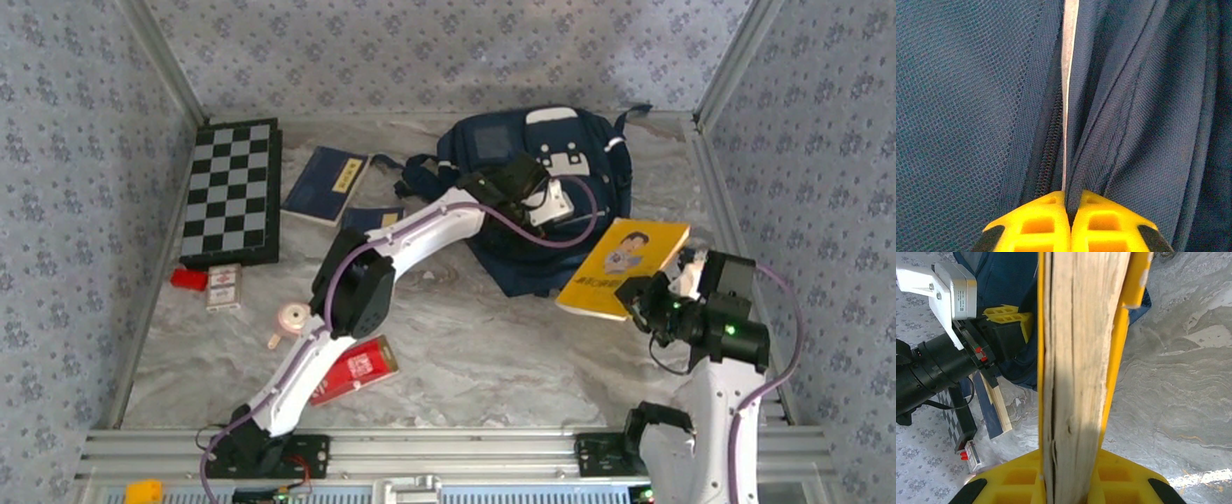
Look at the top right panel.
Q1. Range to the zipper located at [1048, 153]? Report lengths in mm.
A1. 99 mm

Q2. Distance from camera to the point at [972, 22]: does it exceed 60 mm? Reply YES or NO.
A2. YES

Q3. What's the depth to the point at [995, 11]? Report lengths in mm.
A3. 98 mm

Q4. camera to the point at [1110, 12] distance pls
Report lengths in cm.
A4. 9.7 cm

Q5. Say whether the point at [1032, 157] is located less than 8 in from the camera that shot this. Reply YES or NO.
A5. YES

